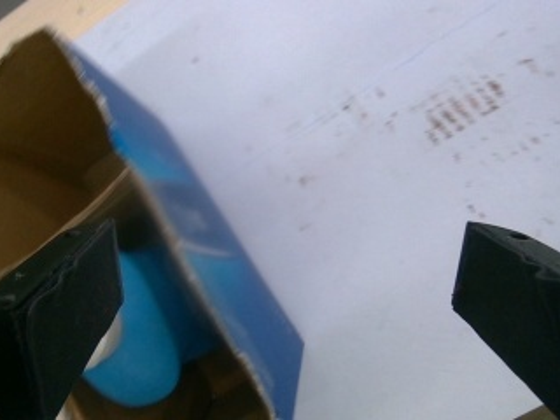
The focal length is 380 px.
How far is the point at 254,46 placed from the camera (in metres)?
0.35

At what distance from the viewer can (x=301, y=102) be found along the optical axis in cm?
34.5

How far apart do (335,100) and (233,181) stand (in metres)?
0.12

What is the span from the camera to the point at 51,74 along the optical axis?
223mm

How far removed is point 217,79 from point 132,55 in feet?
0.30

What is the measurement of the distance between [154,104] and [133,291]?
23.1cm

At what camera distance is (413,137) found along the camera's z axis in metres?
0.34

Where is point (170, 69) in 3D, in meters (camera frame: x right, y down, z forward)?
(-0.105, -0.135, 0.355)

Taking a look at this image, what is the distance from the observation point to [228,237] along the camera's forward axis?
12.20 inches

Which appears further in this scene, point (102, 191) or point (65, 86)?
point (102, 191)

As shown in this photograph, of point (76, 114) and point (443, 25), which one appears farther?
point (443, 25)

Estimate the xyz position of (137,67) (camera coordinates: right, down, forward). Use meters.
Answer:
(-0.139, -0.138, 0.357)

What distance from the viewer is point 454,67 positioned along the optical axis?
0.34m

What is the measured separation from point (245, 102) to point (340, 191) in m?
0.12

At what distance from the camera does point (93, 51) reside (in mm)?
361

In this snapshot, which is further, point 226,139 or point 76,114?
point 226,139

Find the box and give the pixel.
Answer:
(212, 237)

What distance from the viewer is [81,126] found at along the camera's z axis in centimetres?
28.9
